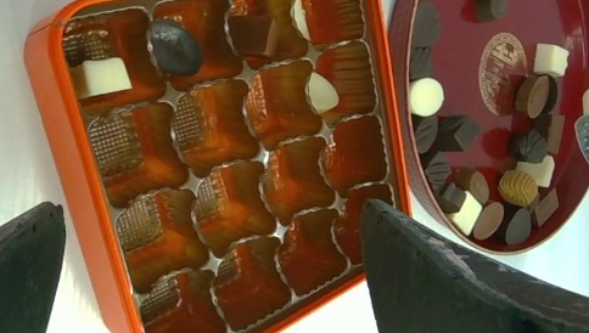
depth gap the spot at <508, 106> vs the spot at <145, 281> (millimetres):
224
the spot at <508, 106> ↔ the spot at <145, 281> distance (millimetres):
358
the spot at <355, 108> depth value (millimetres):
318
